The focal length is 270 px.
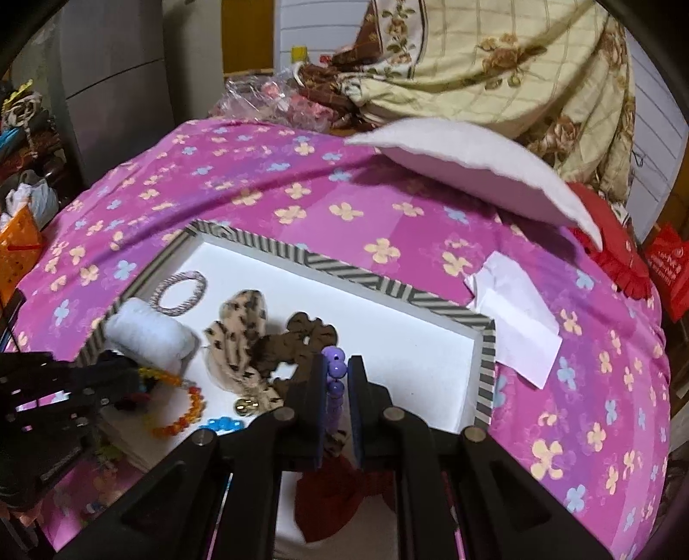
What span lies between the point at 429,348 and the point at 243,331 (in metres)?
0.156

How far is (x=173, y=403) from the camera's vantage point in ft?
0.575

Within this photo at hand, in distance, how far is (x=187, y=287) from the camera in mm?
248

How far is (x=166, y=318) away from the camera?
0.613 ft

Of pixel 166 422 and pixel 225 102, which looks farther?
pixel 225 102

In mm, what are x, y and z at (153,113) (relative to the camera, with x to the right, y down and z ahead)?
(-882, -890, 840)

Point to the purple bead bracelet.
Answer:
[335,366]

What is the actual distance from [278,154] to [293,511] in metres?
0.537

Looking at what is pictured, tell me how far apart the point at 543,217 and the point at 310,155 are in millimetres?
428

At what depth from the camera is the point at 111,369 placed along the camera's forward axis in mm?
130

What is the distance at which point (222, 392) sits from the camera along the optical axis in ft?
0.616

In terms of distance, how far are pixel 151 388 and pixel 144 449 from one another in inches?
2.20

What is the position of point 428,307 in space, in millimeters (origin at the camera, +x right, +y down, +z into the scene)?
(85, 12, 223)

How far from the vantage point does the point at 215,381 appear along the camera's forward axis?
0.190 metres

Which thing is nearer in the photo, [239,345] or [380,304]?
[239,345]

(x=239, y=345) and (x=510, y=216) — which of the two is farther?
(x=510, y=216)

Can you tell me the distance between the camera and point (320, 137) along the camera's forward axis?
52.4 cm

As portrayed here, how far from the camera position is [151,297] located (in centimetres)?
23.5
